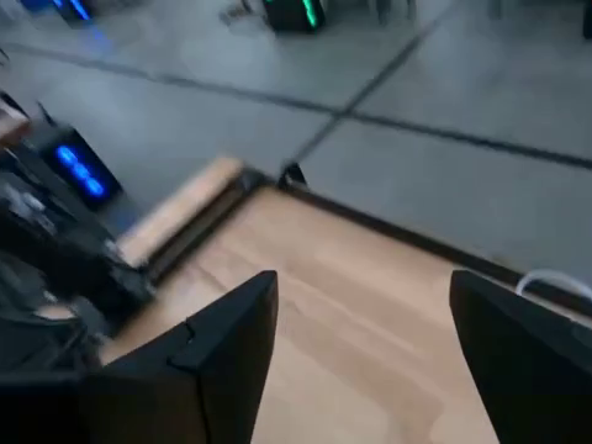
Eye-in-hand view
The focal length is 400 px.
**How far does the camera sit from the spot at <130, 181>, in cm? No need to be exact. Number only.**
276

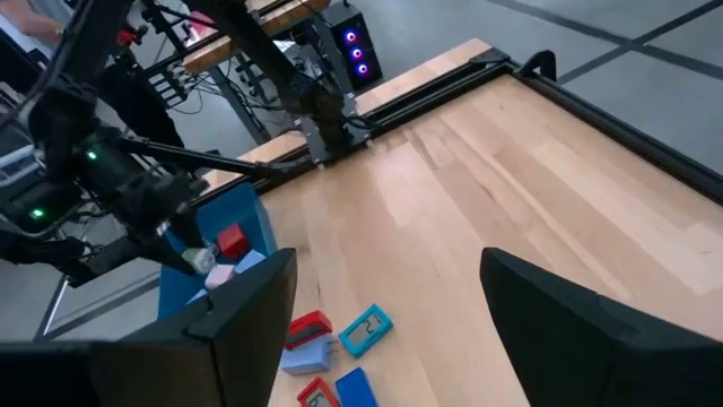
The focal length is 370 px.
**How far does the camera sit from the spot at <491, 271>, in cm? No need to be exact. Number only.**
10

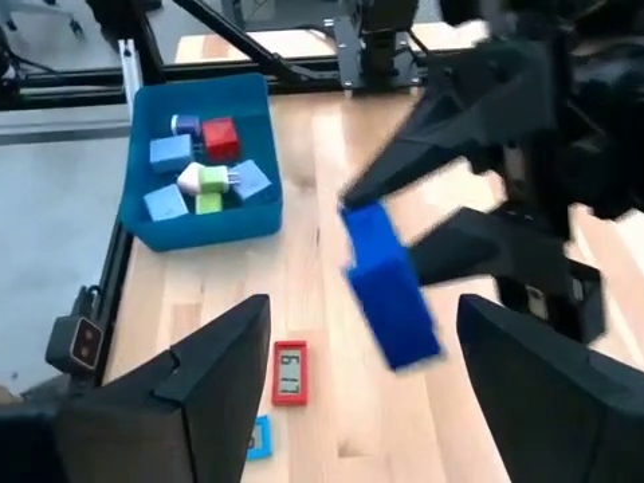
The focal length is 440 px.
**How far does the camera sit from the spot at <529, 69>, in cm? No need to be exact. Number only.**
15

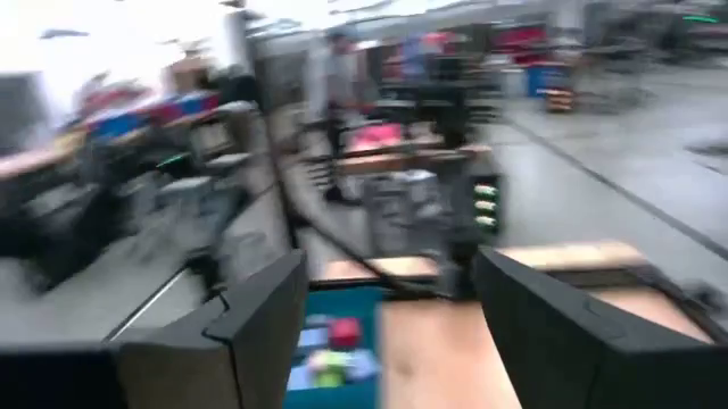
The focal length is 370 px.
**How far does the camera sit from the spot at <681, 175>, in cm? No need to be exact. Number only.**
328

